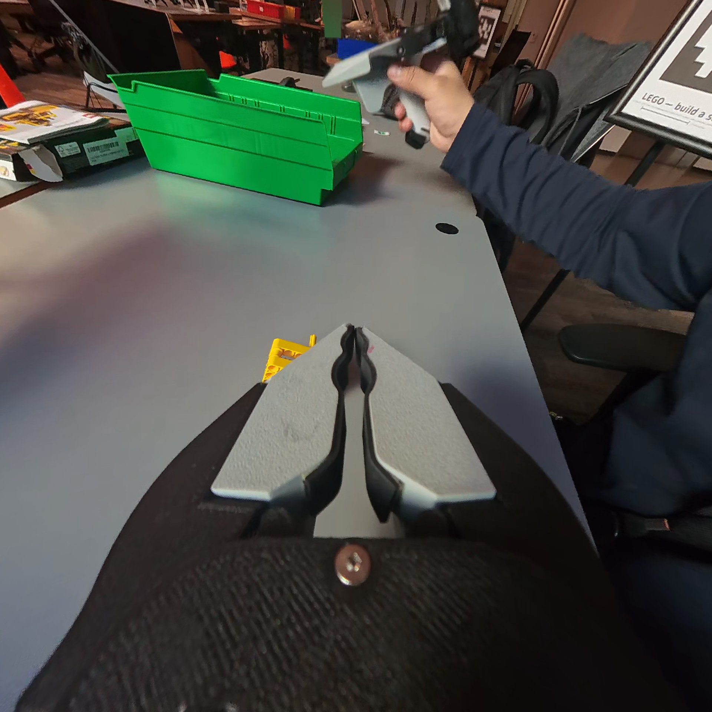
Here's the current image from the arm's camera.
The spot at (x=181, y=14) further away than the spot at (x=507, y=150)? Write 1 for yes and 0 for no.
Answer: 1
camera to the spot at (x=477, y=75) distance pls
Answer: About 276.7 cm.
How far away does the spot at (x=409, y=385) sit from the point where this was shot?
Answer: Close to 9.5 cm.
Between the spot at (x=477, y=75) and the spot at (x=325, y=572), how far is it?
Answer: They're about 395.1 cm apart.
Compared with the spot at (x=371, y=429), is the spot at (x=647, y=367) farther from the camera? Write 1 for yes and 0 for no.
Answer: 1
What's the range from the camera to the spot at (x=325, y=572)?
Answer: The camera is 4.9 cm from the spot at (x=325, y=572).
